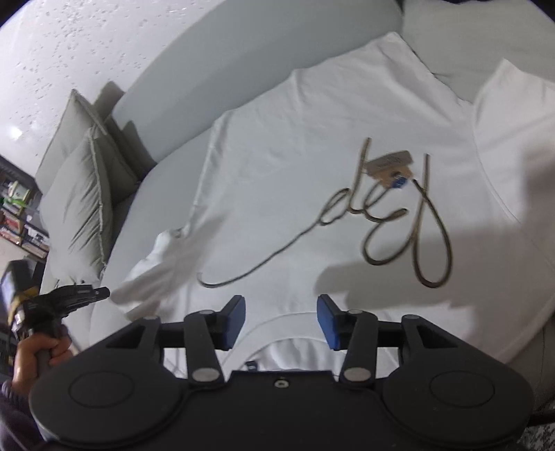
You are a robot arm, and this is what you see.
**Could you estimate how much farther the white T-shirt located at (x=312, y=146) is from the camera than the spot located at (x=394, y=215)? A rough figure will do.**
120 mm

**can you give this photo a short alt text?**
white shirt spread out on a grey sofa

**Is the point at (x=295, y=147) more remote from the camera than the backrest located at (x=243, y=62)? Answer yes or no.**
no

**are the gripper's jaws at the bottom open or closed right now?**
they're open

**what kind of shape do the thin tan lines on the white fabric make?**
long, curvy loops

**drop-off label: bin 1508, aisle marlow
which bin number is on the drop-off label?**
the label says bin 1508.

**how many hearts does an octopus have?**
an octopus has three hearts.

